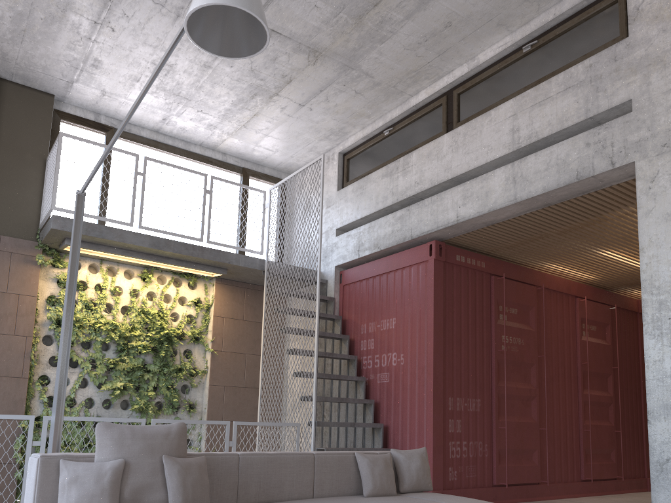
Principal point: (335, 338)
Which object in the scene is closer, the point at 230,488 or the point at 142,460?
the point at 142,460

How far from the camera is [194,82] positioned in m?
7.08

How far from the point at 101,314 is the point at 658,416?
647 centimetres

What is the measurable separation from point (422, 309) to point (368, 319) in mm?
1030

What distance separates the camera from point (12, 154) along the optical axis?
7099 mm

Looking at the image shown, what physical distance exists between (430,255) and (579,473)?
377cm

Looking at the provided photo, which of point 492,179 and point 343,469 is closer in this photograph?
point 343,469

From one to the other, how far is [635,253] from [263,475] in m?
5.75

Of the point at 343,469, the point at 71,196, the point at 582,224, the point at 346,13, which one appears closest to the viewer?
the point at 343,469

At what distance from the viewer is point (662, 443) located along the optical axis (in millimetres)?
4360

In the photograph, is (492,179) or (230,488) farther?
(492,179)

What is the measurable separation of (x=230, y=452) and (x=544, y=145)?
4272 millimetres

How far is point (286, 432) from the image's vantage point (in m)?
6.55

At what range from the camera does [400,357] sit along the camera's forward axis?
708 centimetres

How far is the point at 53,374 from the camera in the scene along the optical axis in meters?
7.22

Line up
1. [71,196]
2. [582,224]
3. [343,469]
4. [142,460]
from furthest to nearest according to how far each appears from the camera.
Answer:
[71,196], [582,224], [343,469], [142,460]

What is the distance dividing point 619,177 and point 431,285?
2.31 metres

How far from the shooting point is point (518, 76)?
602cm

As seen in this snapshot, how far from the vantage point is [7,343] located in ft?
22.4

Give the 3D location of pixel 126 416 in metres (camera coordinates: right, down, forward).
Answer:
(-2.80, 1.05, 7.68)

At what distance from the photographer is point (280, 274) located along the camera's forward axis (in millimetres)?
7506

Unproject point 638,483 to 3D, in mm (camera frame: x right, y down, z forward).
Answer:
(4701, 2260, 8914)

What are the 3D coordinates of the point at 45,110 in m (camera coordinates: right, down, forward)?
(-3.72, -2.92, 7.37)
